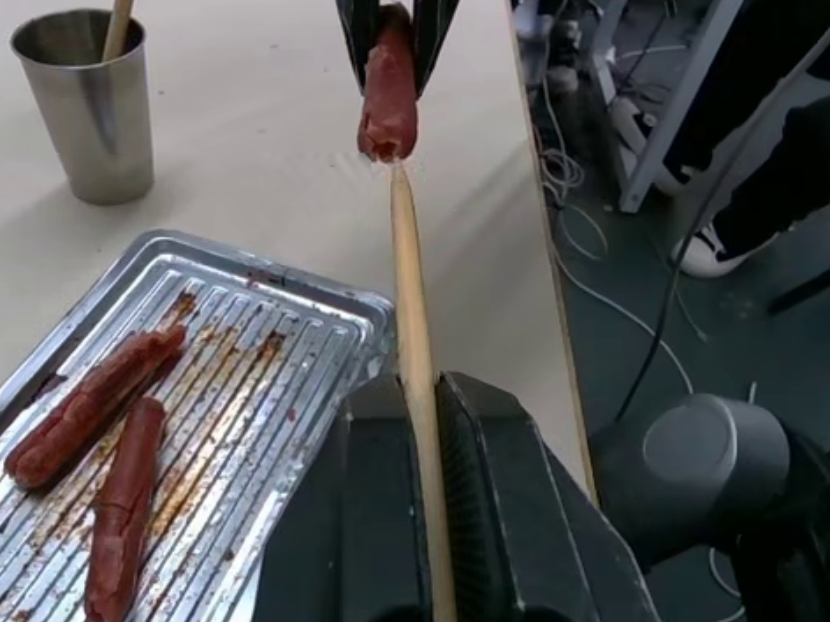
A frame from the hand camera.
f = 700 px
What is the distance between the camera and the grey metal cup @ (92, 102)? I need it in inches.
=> Close to 13.4 in.
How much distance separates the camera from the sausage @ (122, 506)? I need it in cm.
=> 24.2 cm from the camera.
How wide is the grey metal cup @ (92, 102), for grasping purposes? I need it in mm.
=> That'd be about 52 mm.
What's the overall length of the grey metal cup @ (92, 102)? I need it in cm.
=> It's 9.8 cm long.
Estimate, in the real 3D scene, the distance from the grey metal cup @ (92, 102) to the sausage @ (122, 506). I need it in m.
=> Somewhere around 0.209 m.
